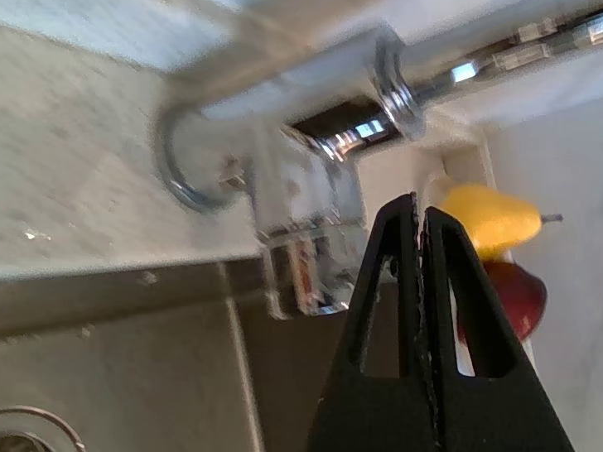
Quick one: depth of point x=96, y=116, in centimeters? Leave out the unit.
23.9

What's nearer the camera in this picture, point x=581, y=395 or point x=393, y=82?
point x=393, y=82

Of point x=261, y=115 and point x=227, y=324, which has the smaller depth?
point x=261, y=115

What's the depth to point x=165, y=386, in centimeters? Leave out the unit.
48.1

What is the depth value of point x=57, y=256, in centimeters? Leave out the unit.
20.9

